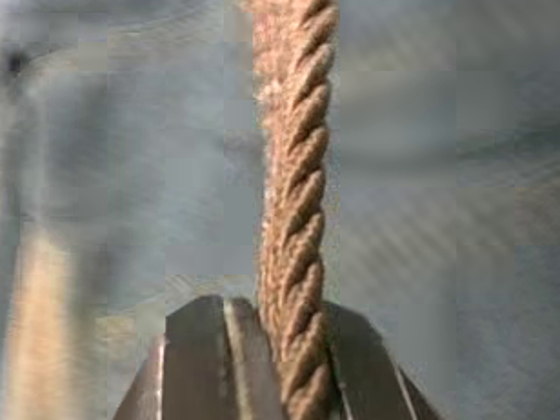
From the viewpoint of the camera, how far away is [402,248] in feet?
0.502

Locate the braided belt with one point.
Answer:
(293, 166)

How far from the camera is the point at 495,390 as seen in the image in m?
0.132

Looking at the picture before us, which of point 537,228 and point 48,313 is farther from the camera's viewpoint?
point 48,313

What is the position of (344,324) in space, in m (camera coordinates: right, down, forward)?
(0.007, 0.012, 0.075)

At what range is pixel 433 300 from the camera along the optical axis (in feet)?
0.477

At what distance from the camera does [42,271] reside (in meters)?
0.243

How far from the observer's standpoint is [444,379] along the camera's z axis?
0.140m

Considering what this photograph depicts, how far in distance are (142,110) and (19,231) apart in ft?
0.296

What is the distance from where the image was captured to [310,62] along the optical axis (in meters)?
0.083

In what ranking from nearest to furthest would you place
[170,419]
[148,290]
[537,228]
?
[170,419]
[537,228]
[148,290]

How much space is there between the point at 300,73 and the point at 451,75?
0.075 meters

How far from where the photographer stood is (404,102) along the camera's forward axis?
6.19 inches

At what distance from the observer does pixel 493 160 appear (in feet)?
0.458

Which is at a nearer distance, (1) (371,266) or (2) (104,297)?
(1) (371,266)

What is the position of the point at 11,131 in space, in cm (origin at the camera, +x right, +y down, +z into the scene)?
(-10.2, -3.0, 26.9)

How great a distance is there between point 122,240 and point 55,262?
1.23 inches

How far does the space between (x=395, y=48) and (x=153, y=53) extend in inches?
3.60
